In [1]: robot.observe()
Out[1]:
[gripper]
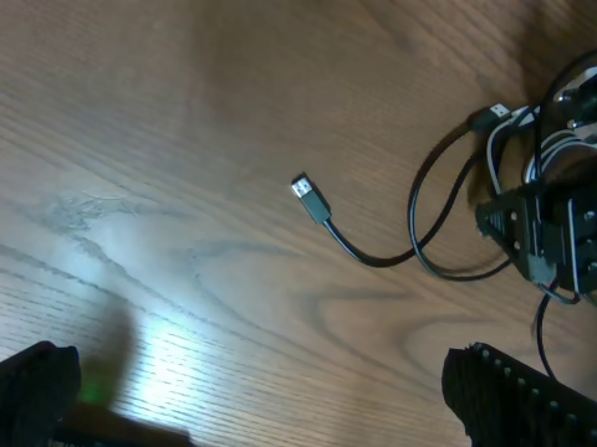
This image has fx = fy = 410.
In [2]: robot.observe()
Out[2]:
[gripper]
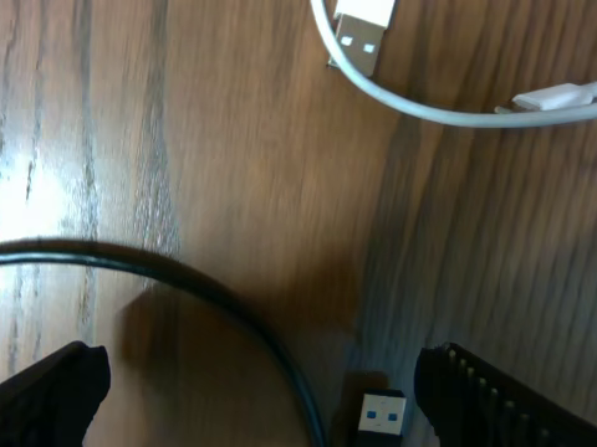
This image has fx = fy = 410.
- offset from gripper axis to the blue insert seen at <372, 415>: right by 3 cm and down by 3 cm
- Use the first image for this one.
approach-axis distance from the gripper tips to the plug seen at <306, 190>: 23 cm
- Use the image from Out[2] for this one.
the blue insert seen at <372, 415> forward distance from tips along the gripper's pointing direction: 1 cm
